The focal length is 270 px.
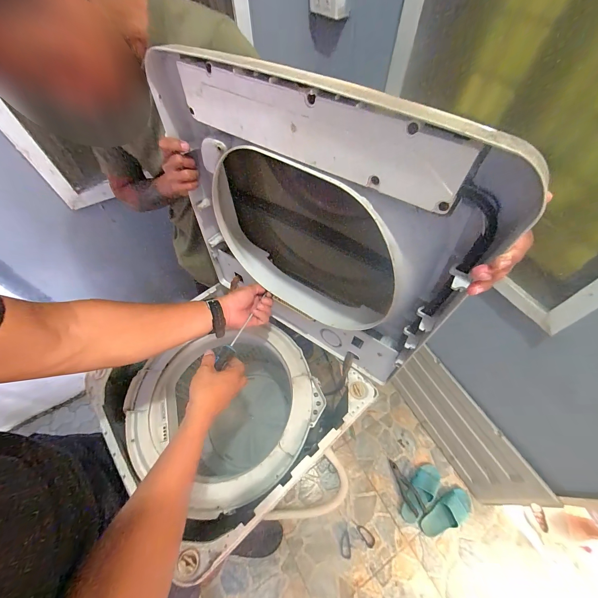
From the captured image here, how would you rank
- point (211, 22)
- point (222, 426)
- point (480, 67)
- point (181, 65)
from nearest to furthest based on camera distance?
1. point (181, 65)
2. point (211, 22)
3. point (480, 67)
4. point (222, 426)

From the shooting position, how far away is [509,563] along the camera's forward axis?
101.9cm

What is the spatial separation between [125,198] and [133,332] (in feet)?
1.297

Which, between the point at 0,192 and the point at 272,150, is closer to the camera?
the point at 272,150

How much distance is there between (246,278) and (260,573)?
1.126 m

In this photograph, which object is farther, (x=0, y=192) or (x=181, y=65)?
(x=0, y=192)

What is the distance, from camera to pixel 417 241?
1.098 feet

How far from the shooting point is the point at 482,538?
1.044m

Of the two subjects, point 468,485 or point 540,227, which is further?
point 468,485

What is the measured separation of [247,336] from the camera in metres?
0.740

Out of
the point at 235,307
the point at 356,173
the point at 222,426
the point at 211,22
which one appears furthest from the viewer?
the point at 222,426

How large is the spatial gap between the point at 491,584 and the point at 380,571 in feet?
1.352

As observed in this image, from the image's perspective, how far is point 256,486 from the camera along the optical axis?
54.9 cm

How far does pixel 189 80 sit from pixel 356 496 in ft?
4.607

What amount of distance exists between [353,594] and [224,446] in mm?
715

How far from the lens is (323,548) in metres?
1.034

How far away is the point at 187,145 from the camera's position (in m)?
0.434

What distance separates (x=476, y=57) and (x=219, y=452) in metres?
1.337

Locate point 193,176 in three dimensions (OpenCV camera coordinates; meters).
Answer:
(-0.189, -0.219, 0.478)

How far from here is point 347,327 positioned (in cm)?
51.5

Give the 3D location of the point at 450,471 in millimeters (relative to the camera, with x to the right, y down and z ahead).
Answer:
(654, 747, 1157)

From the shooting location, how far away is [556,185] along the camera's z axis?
23.50 inches

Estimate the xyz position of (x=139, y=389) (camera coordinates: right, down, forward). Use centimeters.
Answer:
(-39.4, 22.3, 66.0)
